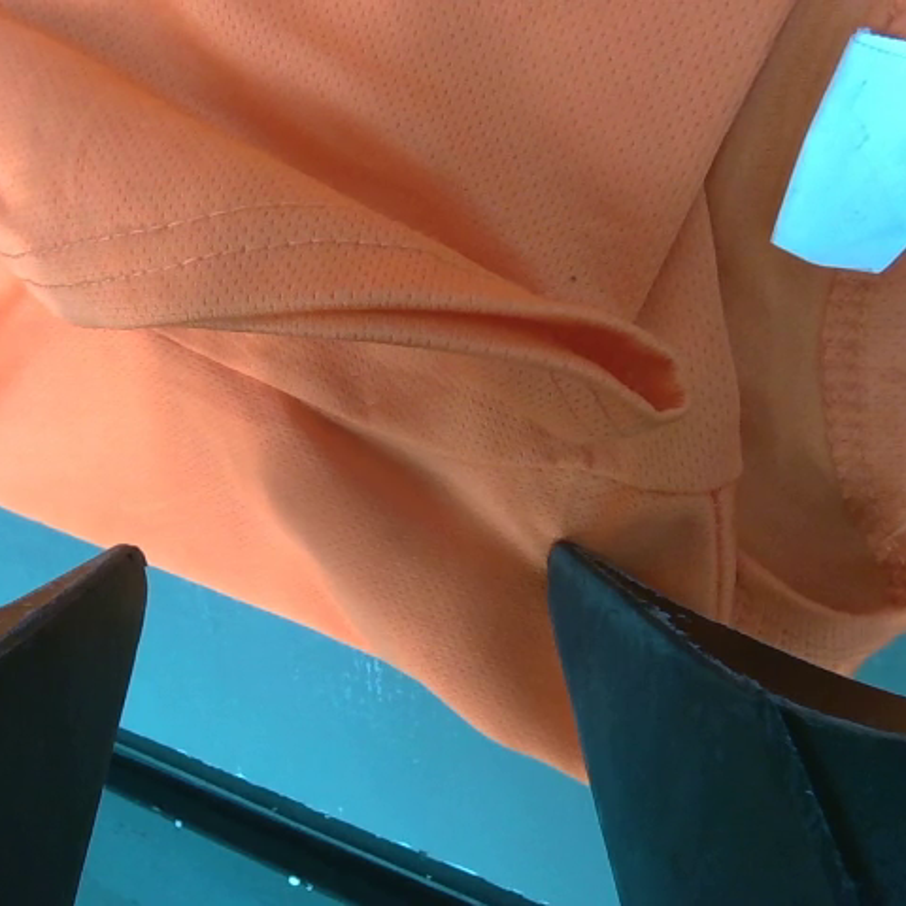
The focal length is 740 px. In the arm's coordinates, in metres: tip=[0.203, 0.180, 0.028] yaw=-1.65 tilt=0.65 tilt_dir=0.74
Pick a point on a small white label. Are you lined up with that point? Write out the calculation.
Small white label: at (884, 155)
Where the gripper would land if lowered vertically: (352, 554)
Error right in the image ≈ 0.073 m
Error up in the image ≈ 0.078 m
Image right, in the arm's axes = (cos(yaw), sin(yaw)) = (cos(-1.65), sin(-1.65)) = (-0.079, -0.997)
Image up, in the arm's axes = (-sin(yaw), cos(yaw)) = (0.997, -0.079)
Move = error right × image right + error up × image up = 0.073 × (-0.079, -0.997) + 0.078 × (0.997, -0.079) = (0.072, -0.079) m
New position = tip + move = (0.203, 0.180) + (0.072, -0.079) = (0.275, 0.101) m
Length of the move = √(0.072² + (-0.079)²) = 0.107 m
Lined up (within 0.02 m)? 0.107 ≥ 0.02, so no
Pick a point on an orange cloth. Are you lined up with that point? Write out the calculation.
Orange cloth: at (342, 302)
Where the gripper would land if lowered vertically: (352, 554)
Error right in the image ≈ 0.010 m
Error up in the image ≈ 0.058 m
Image right, in the arm's axes = (cos(yaw), sin(yaw)) = (cos(-1.65), sin(-1.65)) = (-0.079, -0.997)
Image up, in the arm's axes = (-sin(yaw), cos(yaw)) = (0.997, -0.079)
Move = error right × image right + error up × image up = 0.010 × (-0.079, -0.997) + 0.058 × (0.997, -0.079) = (0.057, -0.015) m
New position = tip + move = (0.203, 0.180) + (0.057, -0.015) = (0.260, 0.165) m
Length of the move = √(0.057² + (-0.015)²) = 0.059 m
Lined up (within 0.02 m)? 0.059 ≥ 0.02, so no
